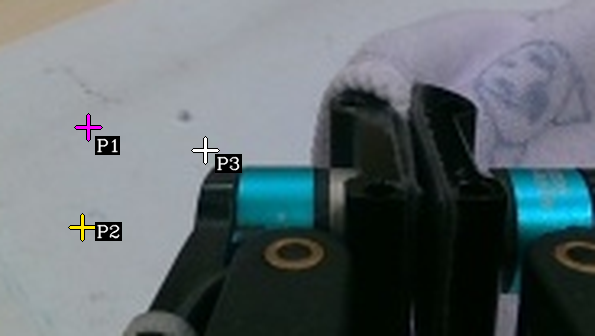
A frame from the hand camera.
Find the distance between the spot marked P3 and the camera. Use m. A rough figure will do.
0.28 m.
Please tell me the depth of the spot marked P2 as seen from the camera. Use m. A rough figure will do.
0.26 m.
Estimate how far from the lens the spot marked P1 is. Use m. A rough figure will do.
0.29 m.
